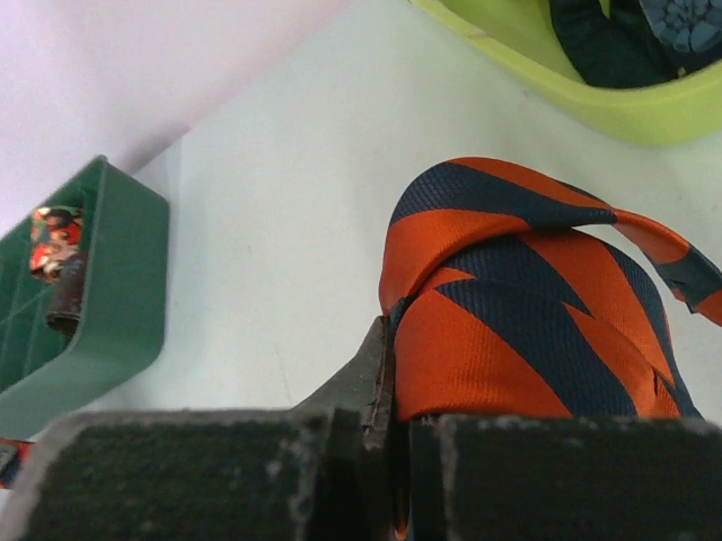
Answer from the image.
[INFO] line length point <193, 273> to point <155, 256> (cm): 5.5
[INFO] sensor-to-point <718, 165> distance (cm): 24.6
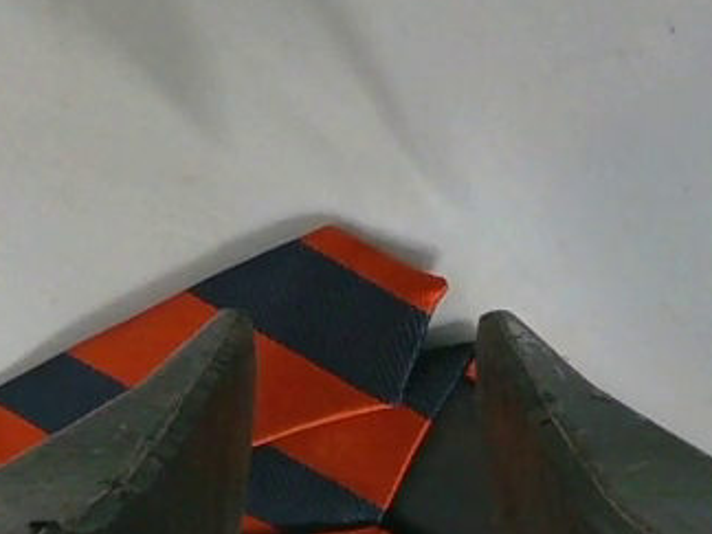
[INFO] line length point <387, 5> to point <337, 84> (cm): 1.6
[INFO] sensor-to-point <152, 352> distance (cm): 19.1
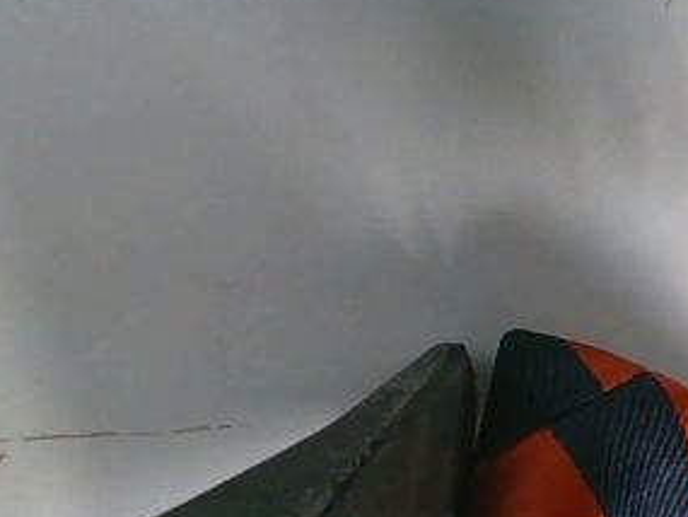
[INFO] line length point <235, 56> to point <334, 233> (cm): 2.6
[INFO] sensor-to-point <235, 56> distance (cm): 14.1
